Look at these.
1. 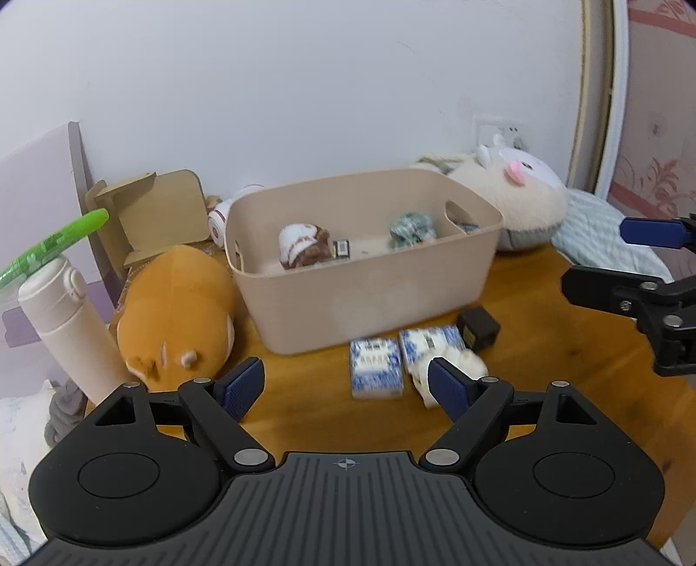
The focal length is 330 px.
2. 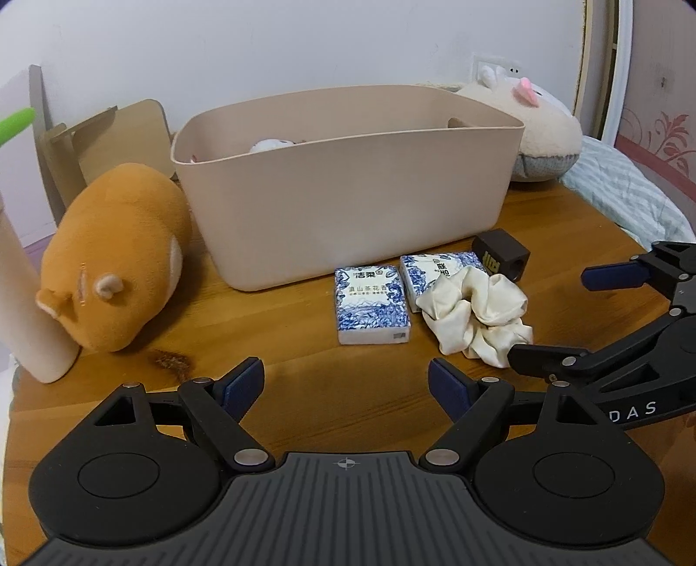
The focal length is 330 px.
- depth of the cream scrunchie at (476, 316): 0.188 m
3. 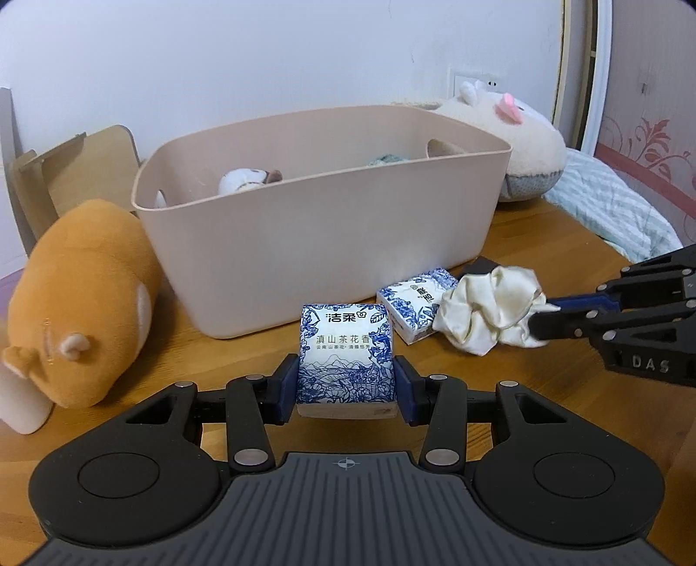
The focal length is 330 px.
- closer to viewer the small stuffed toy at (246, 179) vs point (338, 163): The small stuffed toy at (246, 179)
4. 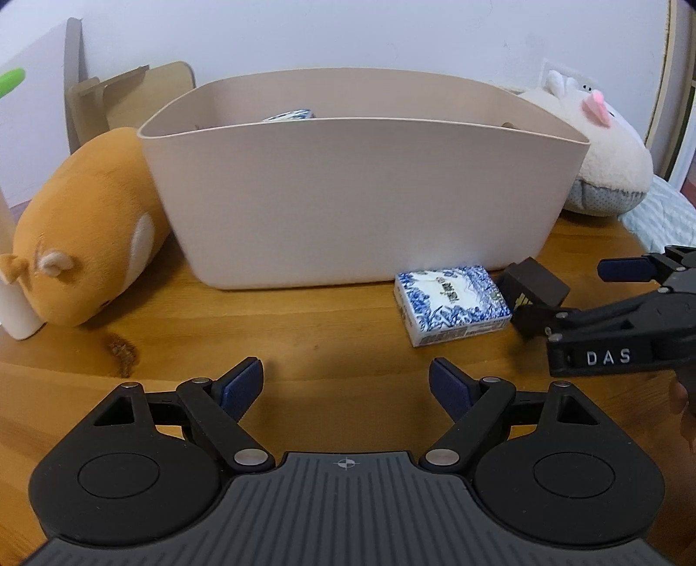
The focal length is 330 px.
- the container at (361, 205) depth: 0.163 m
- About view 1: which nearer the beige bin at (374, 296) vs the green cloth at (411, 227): The beige bin
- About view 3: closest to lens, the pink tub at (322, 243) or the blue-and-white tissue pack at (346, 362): The blue-and-white tissue pack
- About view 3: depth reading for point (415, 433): 0.175 m
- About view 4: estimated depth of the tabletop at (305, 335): 0.191 m
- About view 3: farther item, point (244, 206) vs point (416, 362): Point (416, 362)
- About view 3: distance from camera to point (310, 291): 0.219 m
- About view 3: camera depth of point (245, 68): 0.392 m
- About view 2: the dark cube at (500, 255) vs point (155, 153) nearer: The dark cube at (500, 255)
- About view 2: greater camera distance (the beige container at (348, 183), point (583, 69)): Point (583, 69)
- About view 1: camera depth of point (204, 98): 0.442 m
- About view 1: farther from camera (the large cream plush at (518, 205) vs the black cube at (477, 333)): The large cream plush
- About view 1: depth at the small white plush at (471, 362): 0.264 m
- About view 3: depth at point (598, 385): 0.186 m
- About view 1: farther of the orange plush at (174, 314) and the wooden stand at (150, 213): The wooden stand
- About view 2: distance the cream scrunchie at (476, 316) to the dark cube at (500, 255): 0.073 m
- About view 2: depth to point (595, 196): 0.410 m
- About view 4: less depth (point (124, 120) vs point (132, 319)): Point (132, 319)
